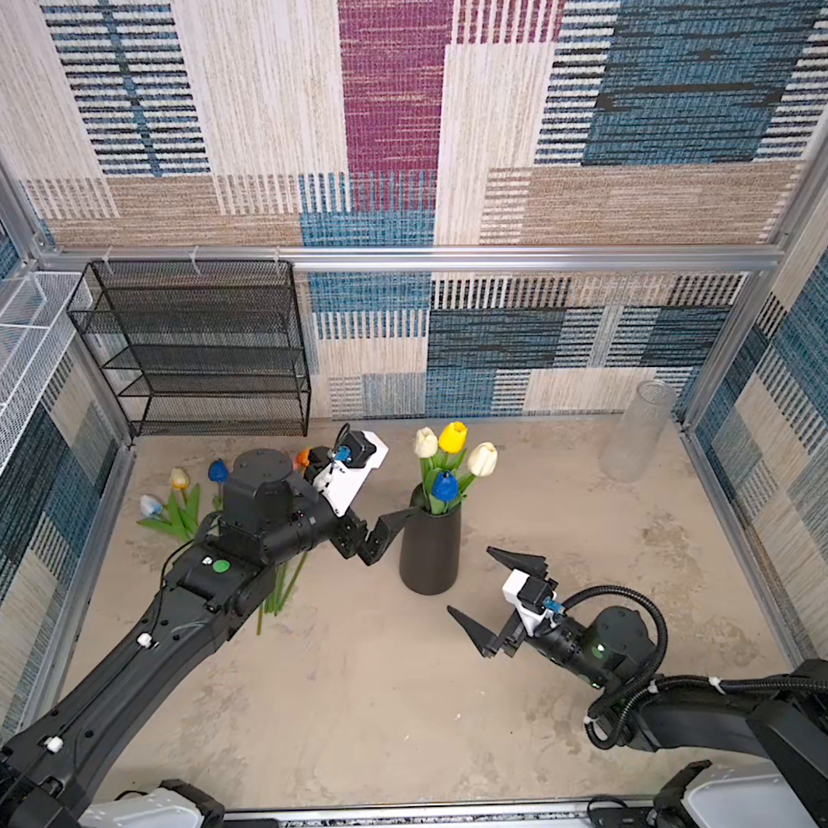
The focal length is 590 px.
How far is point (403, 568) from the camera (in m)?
0.993
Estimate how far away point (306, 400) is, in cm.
116.9
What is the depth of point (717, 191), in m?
0.923
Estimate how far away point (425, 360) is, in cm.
117.4
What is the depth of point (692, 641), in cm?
93.5
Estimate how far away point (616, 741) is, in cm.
64.9
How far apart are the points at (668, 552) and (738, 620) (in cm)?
15.0
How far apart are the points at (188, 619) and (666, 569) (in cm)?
83.8
